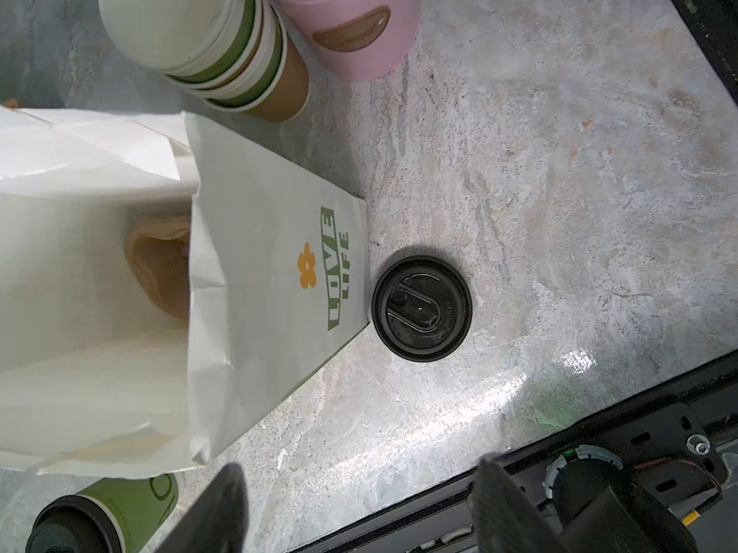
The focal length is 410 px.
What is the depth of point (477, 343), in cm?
37.0
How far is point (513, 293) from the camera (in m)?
0.361
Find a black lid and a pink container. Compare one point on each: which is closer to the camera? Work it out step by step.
Black lid: at (420, 307), depth ≈ 35.3 cm
Pink container: at (356, 9), depth ≈ 26.6 cm
Comparison: 26.6 < 35.3
Closer: pink container
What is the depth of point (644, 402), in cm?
34.1
